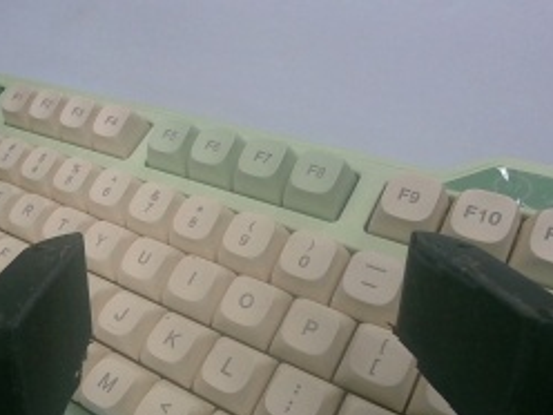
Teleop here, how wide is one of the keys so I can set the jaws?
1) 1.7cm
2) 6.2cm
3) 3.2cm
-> 1)
